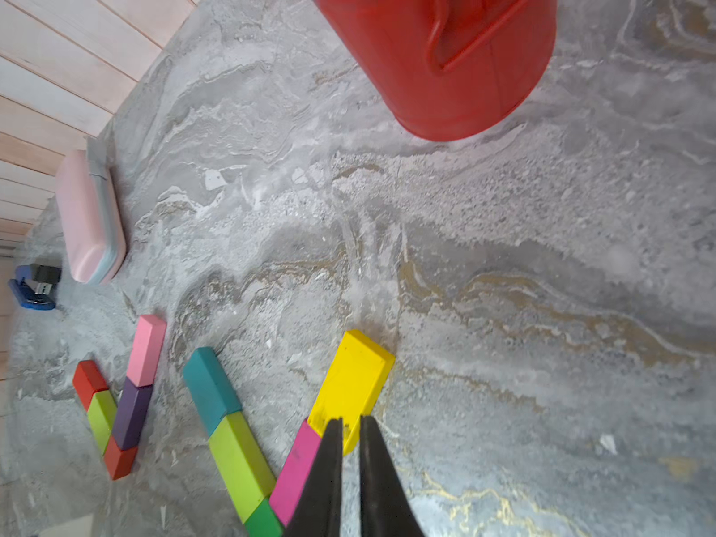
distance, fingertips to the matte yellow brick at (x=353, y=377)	8.0 centimeters
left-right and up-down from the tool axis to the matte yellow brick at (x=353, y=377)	left by 0.2 centimeters / down by 4.4 centimeters
